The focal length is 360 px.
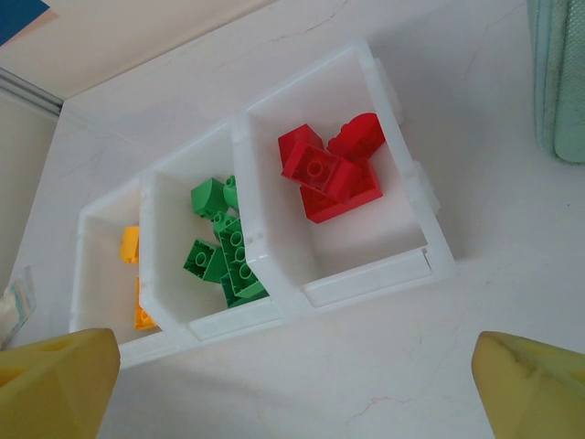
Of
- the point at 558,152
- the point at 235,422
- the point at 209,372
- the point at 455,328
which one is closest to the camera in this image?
the point at 558,152

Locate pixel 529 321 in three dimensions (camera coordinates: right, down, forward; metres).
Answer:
(0.152, 0.065, 0.226)

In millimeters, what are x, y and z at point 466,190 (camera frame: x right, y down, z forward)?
(132, -22, 269)

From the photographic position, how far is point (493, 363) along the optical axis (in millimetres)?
86

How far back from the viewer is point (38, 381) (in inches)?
2.63

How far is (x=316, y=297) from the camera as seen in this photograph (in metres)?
0.262

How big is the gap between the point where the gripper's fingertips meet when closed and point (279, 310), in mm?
186

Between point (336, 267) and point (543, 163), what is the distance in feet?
0.552

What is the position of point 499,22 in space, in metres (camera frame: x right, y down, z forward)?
(0.171, -0.161, 0.291)

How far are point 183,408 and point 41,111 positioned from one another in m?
0.744

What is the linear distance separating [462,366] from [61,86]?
0.864 metres

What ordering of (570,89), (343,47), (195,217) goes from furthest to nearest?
(195,217), (343,47), (570,89)

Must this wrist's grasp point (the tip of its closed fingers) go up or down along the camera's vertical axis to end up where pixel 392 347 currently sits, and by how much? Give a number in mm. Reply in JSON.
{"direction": "down", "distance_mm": 61}

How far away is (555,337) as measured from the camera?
0.217 metres

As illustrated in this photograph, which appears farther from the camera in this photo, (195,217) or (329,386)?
(195,217)

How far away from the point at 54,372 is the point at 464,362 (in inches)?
9.58

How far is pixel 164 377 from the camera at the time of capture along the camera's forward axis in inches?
14.99

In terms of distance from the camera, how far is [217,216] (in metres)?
0.353

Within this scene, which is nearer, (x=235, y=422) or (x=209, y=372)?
(x=235, y=422)

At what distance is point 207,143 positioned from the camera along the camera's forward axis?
1.088 feet

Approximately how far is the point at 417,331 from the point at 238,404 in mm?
175

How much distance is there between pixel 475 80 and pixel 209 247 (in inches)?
10.69

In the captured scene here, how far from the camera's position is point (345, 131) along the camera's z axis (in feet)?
0.974

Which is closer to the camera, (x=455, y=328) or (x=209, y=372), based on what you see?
(x=455, y=328)

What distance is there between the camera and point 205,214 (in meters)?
0.377

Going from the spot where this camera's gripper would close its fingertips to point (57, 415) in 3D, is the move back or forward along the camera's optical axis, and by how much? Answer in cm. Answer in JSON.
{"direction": "back", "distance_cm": 2.2}

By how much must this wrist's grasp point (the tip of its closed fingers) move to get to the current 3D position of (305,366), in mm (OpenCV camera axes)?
(11, 89, 205)
